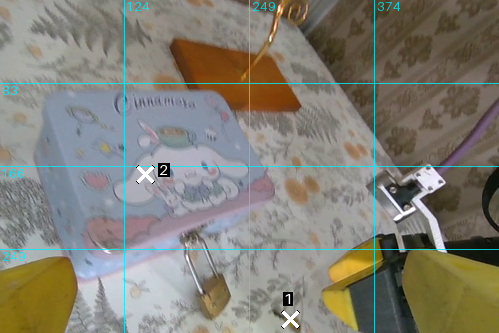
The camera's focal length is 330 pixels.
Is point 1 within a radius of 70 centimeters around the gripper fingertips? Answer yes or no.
Yes.
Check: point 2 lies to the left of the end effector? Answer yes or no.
Yes.
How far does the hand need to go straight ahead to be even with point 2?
13.9 centimeters.
